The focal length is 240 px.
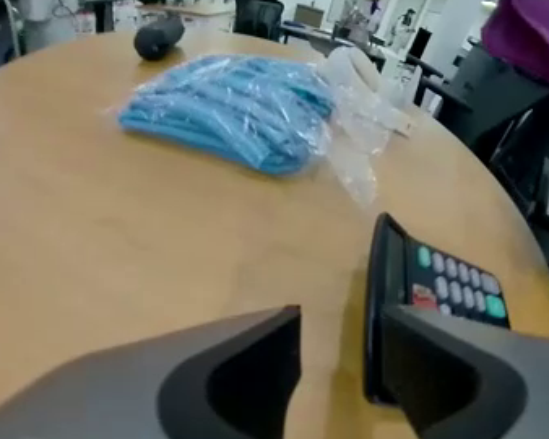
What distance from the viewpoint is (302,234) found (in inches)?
7.79

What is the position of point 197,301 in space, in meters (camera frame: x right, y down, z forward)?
(-0.049, 0.052, 0.158)

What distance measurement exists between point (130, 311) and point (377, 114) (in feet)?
1.27

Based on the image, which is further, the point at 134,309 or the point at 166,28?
the point at 166,28

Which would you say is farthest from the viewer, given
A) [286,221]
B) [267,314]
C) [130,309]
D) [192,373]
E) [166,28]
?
[166,28]

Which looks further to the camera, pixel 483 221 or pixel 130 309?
pixel 483 221

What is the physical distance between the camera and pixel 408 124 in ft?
1.12

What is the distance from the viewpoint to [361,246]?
0.20 m

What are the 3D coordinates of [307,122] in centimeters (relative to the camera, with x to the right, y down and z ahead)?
(3.3, -10.5, 25.1)

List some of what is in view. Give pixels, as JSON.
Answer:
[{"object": "calculator", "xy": [452, 283]}]

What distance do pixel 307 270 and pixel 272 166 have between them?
0.338ft

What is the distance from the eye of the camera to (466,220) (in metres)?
0.23

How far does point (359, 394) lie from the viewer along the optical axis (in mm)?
127

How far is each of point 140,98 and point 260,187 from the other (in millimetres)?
166

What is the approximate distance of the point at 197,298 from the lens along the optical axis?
15.9 cm

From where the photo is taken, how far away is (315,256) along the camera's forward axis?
0.19 metres

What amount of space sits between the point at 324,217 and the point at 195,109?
165mm

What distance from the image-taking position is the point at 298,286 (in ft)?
0.56
